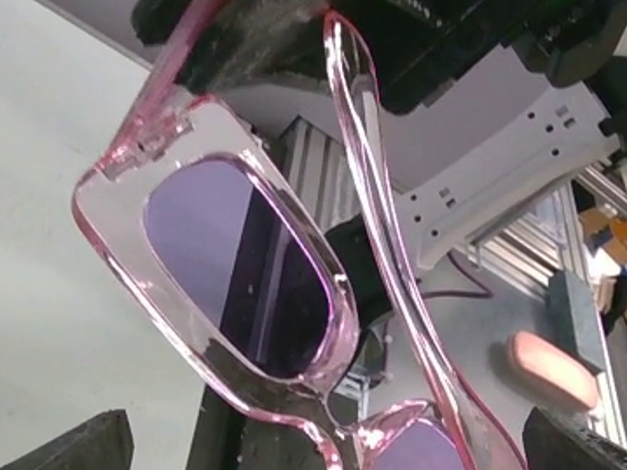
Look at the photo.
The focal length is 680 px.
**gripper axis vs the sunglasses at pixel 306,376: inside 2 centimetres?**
yes

